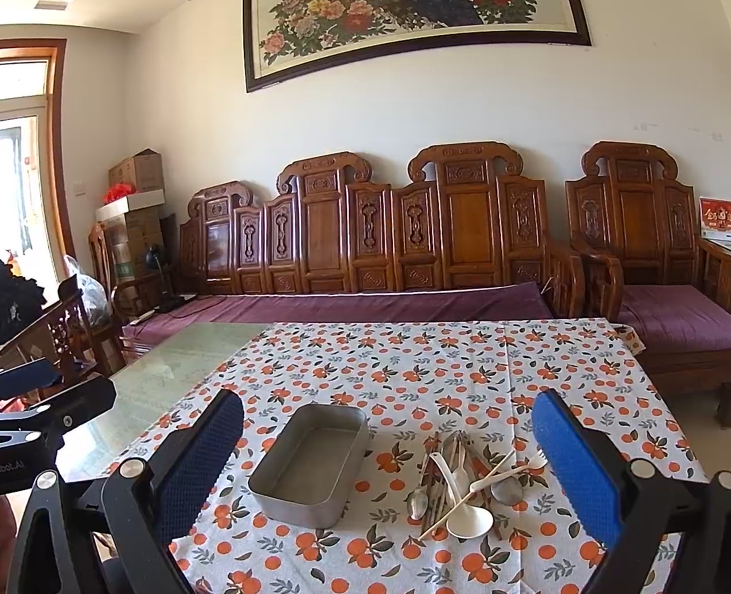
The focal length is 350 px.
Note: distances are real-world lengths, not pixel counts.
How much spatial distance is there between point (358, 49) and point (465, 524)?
1.878 metres

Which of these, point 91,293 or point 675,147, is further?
point 91,293

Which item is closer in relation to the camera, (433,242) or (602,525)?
(602,525)

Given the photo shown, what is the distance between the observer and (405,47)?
4.551 feet

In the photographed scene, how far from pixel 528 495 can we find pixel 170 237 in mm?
2424

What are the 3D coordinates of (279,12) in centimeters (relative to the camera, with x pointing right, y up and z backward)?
(-52.2, 160.3, -147.6)

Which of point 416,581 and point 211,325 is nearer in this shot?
point 416,581

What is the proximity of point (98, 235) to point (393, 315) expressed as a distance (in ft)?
6.118

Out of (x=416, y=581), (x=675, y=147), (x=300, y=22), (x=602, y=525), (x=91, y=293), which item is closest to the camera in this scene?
(x=602, y=525)

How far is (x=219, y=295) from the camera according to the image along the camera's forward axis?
195.7cm

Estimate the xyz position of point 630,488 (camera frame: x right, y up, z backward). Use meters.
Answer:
(0.062, -0.046, -0.057)

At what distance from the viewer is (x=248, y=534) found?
1.238ft

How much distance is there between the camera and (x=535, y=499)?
36.8cm

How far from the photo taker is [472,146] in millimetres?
1432

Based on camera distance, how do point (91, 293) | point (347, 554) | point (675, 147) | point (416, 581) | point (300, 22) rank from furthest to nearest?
point (91, 293) > point (300, 22) > point (675, 147) > point (347, 554) > point (416, 581)

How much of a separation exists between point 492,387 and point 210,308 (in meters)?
1.554

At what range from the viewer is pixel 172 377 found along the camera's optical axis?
0.825 metres

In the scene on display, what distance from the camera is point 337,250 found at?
1720 mm

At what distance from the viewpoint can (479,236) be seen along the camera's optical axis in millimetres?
1487

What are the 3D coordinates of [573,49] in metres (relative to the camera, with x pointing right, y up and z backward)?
(0.949, 1.167, -1.133)

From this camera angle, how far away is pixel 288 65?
1583 mm

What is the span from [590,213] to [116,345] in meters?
2.576

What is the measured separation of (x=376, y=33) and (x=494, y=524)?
1902mm
